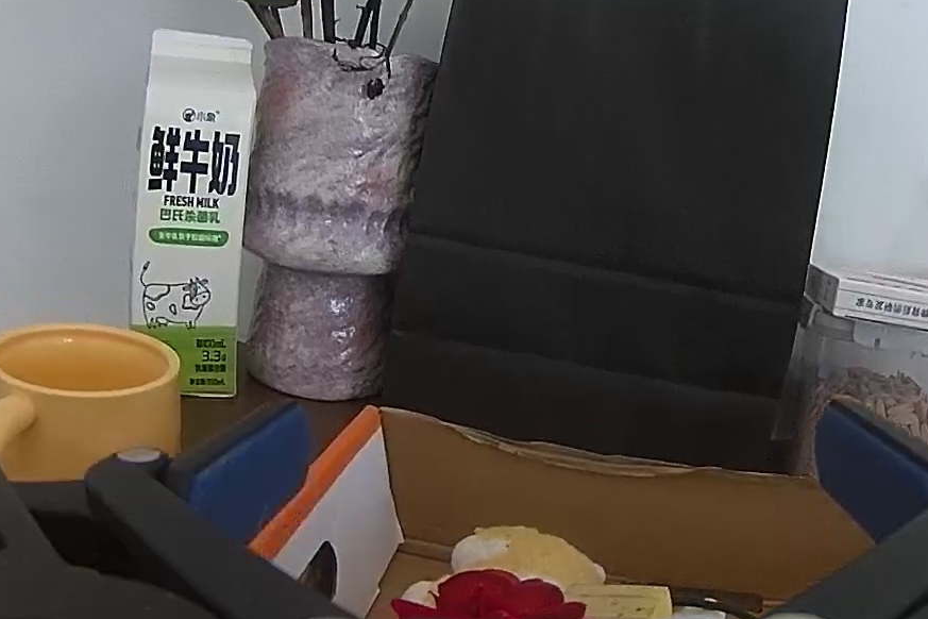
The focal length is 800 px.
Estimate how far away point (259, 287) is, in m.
0.533
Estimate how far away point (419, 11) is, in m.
0.578
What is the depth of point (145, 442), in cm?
29.0
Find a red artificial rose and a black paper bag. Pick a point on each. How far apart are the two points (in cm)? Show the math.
Red artificial rose: at (476, 597), depth ~ 17.5 cm
Black paper bag: at (612, 217), depth ~ 49.2 cm
Offset in the image plane ~ 10.3 cm
Depth offset = 49.2 - 17.5 = 31.7 cm
Distance = sqrt(offset in the image plane**2 + depth offset**2) = sqrt(10.3**2 + 31.7**2) = 33.3 cm
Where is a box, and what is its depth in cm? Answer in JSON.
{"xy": [199, 102], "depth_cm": 45.1}
